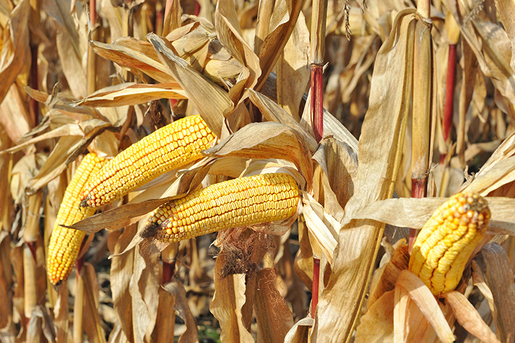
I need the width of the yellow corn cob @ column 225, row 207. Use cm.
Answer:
approx. 4.7 centimetres
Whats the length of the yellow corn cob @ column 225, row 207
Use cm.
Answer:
approx. 16.3 centimetres
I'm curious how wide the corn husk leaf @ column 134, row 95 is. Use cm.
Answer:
approx. 2.5 centimetres
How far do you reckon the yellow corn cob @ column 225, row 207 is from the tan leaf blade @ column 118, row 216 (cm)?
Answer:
approx. 11.8 centimetres
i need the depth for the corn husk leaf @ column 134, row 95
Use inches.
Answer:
approx. 33.8 inches
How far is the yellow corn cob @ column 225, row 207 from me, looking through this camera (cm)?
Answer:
approx. 71.9 centimetres
